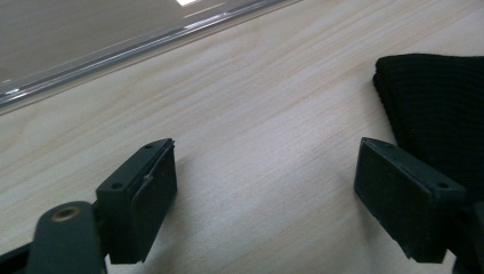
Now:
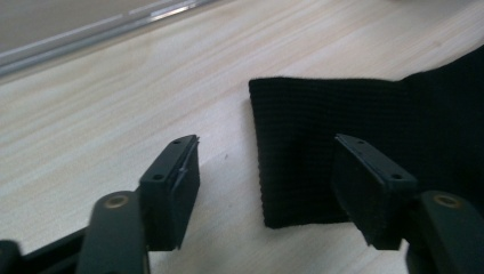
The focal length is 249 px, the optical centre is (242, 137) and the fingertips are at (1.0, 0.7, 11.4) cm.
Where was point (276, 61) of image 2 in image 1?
[393, 43]
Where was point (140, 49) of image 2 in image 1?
[250, 34]
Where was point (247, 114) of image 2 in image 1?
[369, 98]
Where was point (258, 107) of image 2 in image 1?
[389, 87]
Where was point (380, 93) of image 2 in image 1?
out of view
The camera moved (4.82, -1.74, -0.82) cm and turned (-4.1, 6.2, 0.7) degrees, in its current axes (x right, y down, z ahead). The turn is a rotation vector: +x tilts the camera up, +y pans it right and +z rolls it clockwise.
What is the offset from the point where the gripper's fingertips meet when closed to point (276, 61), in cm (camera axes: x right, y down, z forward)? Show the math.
In image 1: (393, 43)
Lens distortion: small
Corrected for the turn = (393, 43) rotated by (4.1, -6.2, -0.7) degrees = (361, 26)
Disparity in x = 361 - 276 = 85 px
Pixels from centre = 361 - 242 = 119 px
Depth = (focal length * move right - pixels from centre * move ahead) / disparity = (249 * 4.82 - 119 * (-0.82)) / 85 = (1200.18 - (-97.58)) / 85 = 1297.76 / 85 = 15.3 cm
Right of the camera = (x - centre x) * depth / focal length = (276 - 242) * 15.3 / 249 = 2.1 cm
Down from the camera = (y - centre y) * depth / focal length = (61 - 137) * 15.3 / 249 = -4.7 cm
Offset = (right, down, depth) - fingertips = (2.1, -4.7, 15.3) - (1.0, 0.7, 11.4) = (1.1, -5.4, 3.9) cm
Between the fingers? no
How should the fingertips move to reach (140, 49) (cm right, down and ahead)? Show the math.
In image 1: (250, 34)
Lens distortion: small
Corrected for the turn = (250, 34) rotated by (4.1, -6.2, -0.7) degrees = (221, 12)
Disparity in x = 221 - 140 = 81 px
Pixels from centre = 221 - 242 = -21 px
Depth = (focal length * move right - pixels from centre * move ahead) / disparity = (249 * 4.82 - (-21) * (-0.82)) / 81 = (1200.18 - 17.22) / 81 = 1182.96 / 81 = 14.6 cm
Right of the camera = (x - centre x) * depth / focal length = (140 - 242) * 14.6 / 249 = -6.0 cm
Down from the camera = (y - centre y) * depth / focal length = (49 - 137) * 14.6 / 249 = -5.2 cm
Offset = (right, down, depth) - fingertips = (-6.0, -5.2, 14.6) - (1.0, 0.7, 11.4) = (-7.0, -5.9, 3.2) cm
Between the fingers? no
